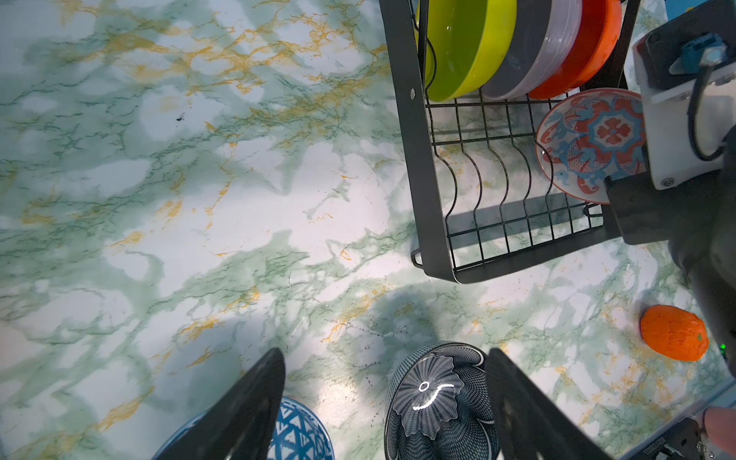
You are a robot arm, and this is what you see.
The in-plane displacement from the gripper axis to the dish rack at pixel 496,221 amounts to 143 millimetres right and 59 millimetres down.
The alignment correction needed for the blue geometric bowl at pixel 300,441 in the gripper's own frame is 55 millimetres left and 121 millimetres down.
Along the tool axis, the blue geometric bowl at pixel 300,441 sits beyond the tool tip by 30 millimetres.
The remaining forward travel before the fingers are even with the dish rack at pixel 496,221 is 217 millimetres.
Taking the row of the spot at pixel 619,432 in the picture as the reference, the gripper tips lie above it.
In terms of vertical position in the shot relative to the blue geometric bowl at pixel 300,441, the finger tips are further up.
